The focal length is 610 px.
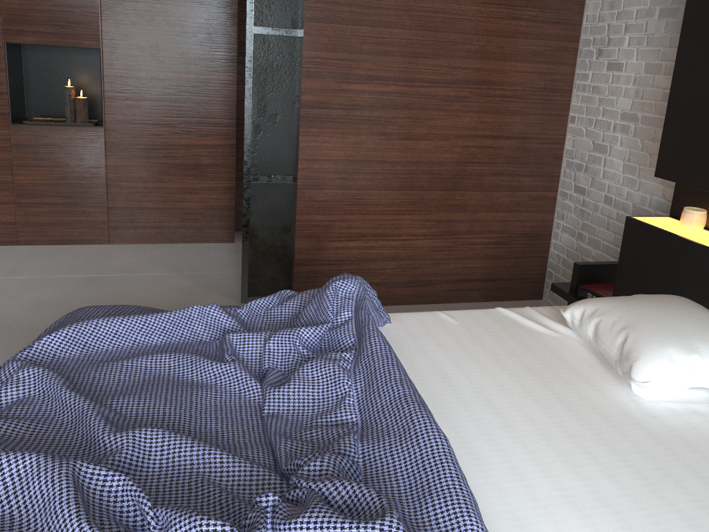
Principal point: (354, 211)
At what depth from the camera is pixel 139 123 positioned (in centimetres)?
403

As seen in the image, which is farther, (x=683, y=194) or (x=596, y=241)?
(x=596, y=241)

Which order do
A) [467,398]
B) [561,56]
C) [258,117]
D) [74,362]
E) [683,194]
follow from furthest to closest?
[561,56] → [258,117] → [683,194] → [467,398] → [74,362]

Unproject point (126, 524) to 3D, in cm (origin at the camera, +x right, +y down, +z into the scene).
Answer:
(-37, 51, 100)

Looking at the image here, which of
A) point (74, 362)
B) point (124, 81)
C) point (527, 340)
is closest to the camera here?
point (74, 362)

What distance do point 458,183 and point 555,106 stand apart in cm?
69

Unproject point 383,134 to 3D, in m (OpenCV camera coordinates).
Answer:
(0.15, -0.40, 3.18)

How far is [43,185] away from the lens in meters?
3.99

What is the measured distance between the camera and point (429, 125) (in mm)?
3229

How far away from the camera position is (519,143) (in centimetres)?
338

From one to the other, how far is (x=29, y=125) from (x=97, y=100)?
1.72ft

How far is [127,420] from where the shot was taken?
1331 mm

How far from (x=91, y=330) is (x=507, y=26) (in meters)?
2.52

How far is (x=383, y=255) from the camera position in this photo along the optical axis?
3.35 m

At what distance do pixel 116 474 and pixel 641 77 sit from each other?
9.00 ft

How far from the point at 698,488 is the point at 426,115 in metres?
2.19

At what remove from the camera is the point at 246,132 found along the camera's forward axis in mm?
3099

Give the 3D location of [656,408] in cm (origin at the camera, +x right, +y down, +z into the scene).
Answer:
(84, 55, 171)

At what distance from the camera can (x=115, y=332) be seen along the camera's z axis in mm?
1685

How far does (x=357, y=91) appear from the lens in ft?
10.1

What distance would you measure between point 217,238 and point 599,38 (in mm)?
2762

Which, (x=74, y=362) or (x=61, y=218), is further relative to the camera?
(x=61, y=218)

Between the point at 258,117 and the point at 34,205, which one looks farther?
the point at 34,205
